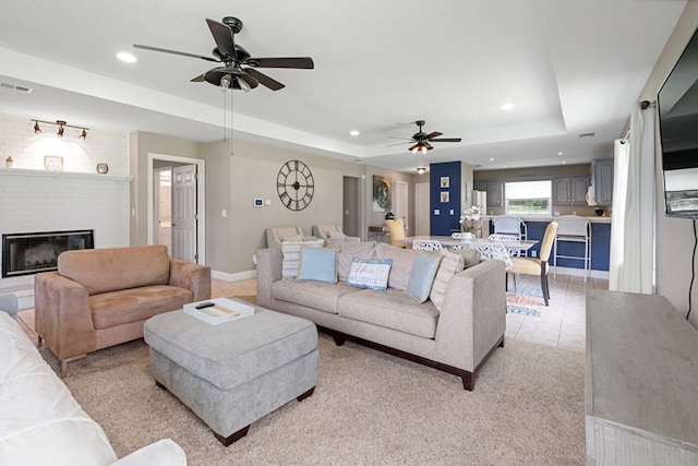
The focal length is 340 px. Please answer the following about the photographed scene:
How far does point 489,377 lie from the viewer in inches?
96.0

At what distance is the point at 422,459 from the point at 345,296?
142 centimetres

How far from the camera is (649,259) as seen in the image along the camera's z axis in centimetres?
249

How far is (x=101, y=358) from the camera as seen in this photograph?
271cm

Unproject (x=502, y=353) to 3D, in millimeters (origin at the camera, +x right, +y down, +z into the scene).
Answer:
(1281, 1003, 2848)

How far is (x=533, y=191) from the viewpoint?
9523 millimetres

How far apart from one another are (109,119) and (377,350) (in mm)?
4428

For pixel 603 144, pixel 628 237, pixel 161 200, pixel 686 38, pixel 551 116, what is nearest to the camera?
pixel 686 38

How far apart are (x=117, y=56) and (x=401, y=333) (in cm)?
347

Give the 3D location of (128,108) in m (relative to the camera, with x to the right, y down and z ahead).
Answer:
(-2.53, -1.42, 3.90)

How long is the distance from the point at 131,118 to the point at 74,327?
2.94 meters

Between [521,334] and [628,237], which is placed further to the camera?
[521,334]

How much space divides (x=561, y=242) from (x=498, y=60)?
441 cm

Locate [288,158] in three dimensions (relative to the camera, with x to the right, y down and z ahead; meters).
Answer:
(-1.16, -1.42, 6.54)

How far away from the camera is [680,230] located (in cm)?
204

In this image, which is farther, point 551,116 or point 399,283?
point 551,116

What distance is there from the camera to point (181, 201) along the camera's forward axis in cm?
628

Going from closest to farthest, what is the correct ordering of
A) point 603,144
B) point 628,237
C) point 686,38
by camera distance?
point 686,38 < point 628,237 < point 603,144

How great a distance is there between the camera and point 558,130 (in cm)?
518

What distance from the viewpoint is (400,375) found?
2.45 meters

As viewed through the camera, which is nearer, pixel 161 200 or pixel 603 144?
pixel 603 144

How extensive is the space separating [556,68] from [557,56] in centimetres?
26

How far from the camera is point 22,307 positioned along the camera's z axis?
4051 mm
